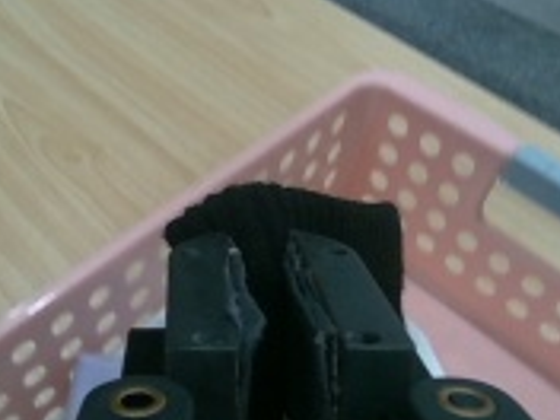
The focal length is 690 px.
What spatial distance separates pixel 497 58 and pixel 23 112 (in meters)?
1.245

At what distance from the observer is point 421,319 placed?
0.305 meters

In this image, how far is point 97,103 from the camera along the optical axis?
37.8 cm

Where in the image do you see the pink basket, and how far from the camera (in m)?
[542, 332], 0.285 m

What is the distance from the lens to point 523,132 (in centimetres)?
38.8

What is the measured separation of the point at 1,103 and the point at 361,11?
1255mm

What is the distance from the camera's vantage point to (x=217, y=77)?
1.313 feet

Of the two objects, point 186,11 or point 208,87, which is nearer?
point 208,87

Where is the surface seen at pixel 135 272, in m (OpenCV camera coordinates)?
(-0.050, 0.021, 0.231)

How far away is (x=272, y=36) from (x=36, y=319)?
0.897 feet

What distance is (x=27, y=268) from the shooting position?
305 mm

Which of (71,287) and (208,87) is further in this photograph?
(208,87)

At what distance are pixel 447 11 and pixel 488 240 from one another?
4.461 ft

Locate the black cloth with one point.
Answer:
(287, 214)

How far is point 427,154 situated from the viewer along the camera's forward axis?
282 mm

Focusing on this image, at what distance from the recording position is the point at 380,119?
0.942 ft

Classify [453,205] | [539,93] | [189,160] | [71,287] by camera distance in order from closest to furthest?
[71,287] → [453,205] → [189,160] → [539,93]

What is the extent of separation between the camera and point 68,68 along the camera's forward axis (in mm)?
395

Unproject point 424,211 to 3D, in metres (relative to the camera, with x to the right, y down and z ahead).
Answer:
(0.059, 0.001, 0.296)
